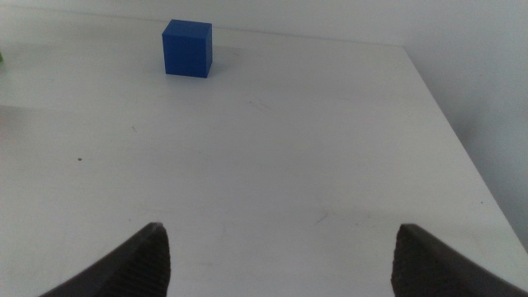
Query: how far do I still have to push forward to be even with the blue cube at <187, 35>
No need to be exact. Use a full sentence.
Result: The remaining forward travel before the fingers are even with the blue cube at <187, 35> is 14 inches.
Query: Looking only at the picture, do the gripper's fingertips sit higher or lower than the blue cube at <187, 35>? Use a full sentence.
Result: In the picture, the gripper's fingertips appear lower than the blue cube at <187, 35>.
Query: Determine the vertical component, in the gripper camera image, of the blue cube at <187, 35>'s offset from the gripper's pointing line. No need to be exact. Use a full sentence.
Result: In the gripper's own frame, the blue cube at <187, 35>'s up/down displacement from the approach line is 2 inches up.
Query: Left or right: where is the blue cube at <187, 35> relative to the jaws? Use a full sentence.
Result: In this image, the blue cube at <187, 35> sits on the gripper's left.
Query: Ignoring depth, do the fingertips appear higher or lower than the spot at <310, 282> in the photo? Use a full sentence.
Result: The fingertips are higher in the photo.
